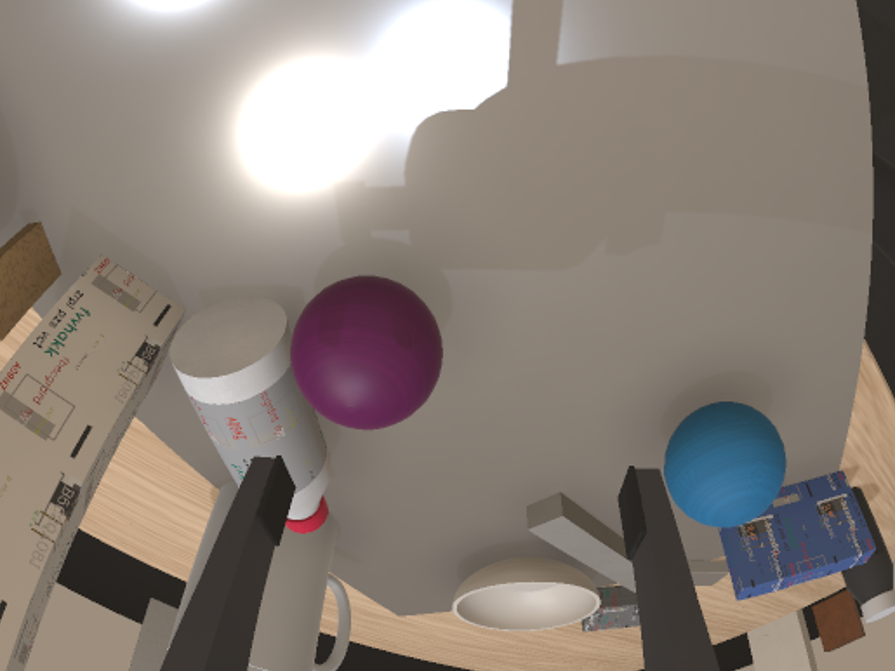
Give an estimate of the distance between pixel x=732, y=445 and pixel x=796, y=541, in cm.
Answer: 15
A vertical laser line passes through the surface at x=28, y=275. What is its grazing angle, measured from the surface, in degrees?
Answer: 0
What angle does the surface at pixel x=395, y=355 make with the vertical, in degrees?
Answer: 40
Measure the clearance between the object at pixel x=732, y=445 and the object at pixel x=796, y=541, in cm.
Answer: 7
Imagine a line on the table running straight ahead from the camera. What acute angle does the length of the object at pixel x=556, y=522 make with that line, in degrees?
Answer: 47
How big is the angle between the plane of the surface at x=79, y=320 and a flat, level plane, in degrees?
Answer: 90
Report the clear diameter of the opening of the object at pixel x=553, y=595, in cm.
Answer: 11
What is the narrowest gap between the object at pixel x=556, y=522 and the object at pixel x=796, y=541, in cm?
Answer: 7
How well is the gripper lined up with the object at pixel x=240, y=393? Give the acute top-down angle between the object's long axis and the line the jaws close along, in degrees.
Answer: 90
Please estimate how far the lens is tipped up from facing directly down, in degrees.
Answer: 40
